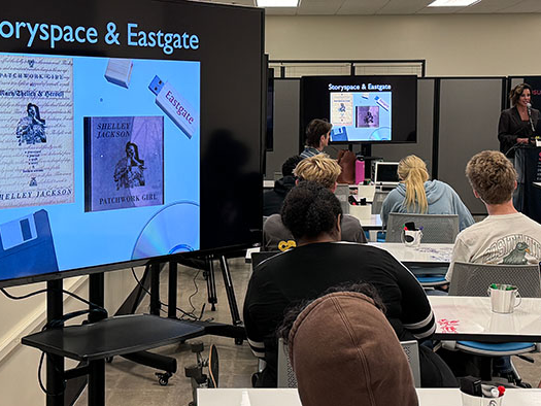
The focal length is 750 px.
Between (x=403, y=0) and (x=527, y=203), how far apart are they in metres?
5.07

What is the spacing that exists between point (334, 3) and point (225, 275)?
8.26 meters

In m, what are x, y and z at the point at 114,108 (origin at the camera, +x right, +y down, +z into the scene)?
(-0.37, -0.23, 1.79)

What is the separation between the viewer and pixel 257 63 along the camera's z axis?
2076 mm

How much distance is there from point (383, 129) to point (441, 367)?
6629 millimetres

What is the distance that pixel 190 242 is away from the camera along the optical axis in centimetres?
200

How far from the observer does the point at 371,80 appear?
8.96 meters

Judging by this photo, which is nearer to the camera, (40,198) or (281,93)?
(40,198)

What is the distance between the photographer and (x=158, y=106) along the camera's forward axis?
1.88 metres

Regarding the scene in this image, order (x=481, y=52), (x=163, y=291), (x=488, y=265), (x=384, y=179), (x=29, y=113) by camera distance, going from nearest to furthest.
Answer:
1. (x=29, y=113)
2. (x=488, y=265)
3. (x=163, y=291)
4. (x=384, y=179)
5. (x=481, y=52)

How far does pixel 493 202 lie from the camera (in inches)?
137

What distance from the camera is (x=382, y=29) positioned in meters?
13.7

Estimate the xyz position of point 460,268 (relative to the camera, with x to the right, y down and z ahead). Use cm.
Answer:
(79, 27, 317)

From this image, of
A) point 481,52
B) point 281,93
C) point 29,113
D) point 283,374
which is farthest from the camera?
point 481,52

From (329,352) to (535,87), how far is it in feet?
32.8

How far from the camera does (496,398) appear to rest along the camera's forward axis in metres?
1.72

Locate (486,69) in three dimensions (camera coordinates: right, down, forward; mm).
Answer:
(3933, -2428, 13858)

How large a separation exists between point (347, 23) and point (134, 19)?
12.4 m

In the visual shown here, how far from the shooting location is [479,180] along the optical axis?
3.51m

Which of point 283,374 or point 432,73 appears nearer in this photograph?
point 283,374

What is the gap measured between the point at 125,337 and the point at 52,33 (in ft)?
2.38

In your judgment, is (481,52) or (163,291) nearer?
(163,291)

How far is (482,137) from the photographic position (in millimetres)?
10178
